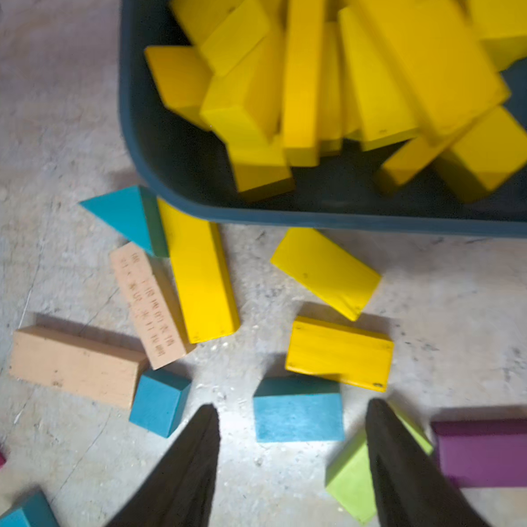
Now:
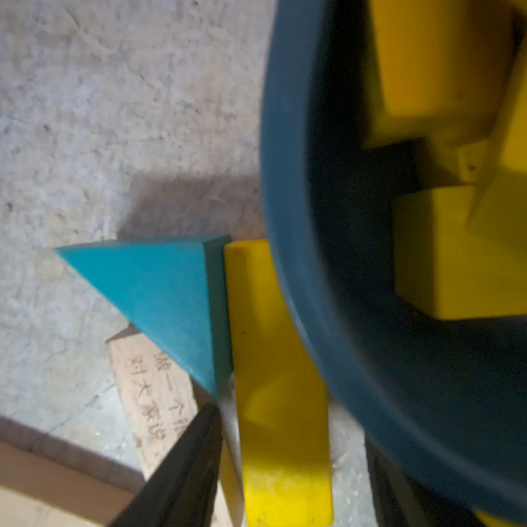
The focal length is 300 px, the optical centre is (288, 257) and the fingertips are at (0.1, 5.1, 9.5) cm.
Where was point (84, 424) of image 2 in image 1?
[106, 314]
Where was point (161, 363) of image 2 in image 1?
[134, 259]
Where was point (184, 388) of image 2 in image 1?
[147, 270]
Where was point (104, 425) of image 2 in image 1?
[116, 313]
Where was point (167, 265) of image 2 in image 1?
[125, 198]
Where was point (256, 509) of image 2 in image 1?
[193, 331]
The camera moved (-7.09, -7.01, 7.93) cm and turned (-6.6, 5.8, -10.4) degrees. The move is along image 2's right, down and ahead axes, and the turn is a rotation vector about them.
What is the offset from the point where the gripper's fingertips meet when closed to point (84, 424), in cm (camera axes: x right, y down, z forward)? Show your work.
Match in image 1: (106, 314)
Lens distortion: small
With the camera's turn undone = (106, 314) rotated by (6.6, -5.8, 10.4) degrees = (59, 243)
Disparity in y = 243 − 424 = -181 px
Pixels from centre = 243 − 257 = -14 px
Depth = (focal length × move down − pixels from centre × move ahead) / disparity = (300 × (-7.01) − (-14) × 7.93) / (-181) = (-2103 − (-111.02)) / (-181) = -1991.98 / (-181) = 11.0 cm
Right of the camera ≈ -7.5 cm
Down from the camera ≈ 5.7 cm
From the fingertips = (right, down, depth) − fingertips = (-7.5, 5.7, 11.0) − (0.1, 5.1, 9.5) = (-7.6, 0.6, 1.5) cm
Is that point where the fingertips would close? no
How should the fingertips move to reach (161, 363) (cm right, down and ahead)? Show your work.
Match in image 1: (134, 259)
Lens distortion: small
With the camera's turn undone = (134, 259) rotated by (6.6, -5.8, 10.4) degrees = (97, 191)
Disparity in y = 191 − 363 = -172 px
Pixels from centre = 191 − 257 = -66 px
Depth = (focal length × move down − pixels from centre × move ahead) / disparity = (300 × (-7.01) − (-66) × 7.93) / (-172) = (-2103 − (-523.38)) / (-172) = -1579.62 / (-172) = 9.2 cm
Right of the camera ≈ -3.9 cm
Down from the camera ≈ 3.0 cm
From the fingertips = (right, down, depth) − fingertips = (-3.9, 3.0, 9.2) − (0.1, 5.1, 9.5) = (-4.0, -2.1, -0.3) cm
Is that point where the fingertips would close? no
